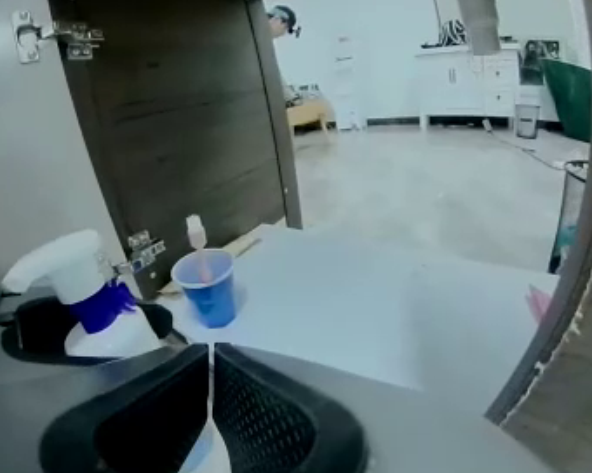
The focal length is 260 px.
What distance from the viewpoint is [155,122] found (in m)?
0.308

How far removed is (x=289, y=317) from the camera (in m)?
0.312

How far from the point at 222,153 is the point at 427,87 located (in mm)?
2830

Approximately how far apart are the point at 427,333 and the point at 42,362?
0.313m

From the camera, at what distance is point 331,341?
27.6 cm

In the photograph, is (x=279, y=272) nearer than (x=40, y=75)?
No

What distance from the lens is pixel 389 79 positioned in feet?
9.768

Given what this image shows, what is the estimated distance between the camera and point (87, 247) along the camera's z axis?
0.088m

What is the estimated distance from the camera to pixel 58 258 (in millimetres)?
77

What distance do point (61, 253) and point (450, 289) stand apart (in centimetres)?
37.2

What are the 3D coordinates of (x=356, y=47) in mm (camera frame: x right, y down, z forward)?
(837, -2186, 2798)

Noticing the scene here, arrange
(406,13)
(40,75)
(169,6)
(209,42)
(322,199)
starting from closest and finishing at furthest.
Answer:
(40,75) → (169,6) → (209,42) → (322,199) → (406,13)

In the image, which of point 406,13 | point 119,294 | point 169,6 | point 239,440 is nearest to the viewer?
point 239,440

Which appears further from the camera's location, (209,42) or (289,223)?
(289,223)

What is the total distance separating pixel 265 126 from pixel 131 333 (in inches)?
19.72

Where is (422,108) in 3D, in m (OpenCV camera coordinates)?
(1.362, -1.266, 2.590)

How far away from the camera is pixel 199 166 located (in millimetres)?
389

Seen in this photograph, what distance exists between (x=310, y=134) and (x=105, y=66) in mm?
2991

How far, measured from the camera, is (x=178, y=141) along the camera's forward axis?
347 millimetres

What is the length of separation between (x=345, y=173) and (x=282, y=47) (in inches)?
111.69

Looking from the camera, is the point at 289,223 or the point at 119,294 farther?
the point at 289,223

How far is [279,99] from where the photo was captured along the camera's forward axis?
0.544 m

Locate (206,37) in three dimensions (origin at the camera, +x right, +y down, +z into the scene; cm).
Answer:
(-13.0, -33.7, 35.4)
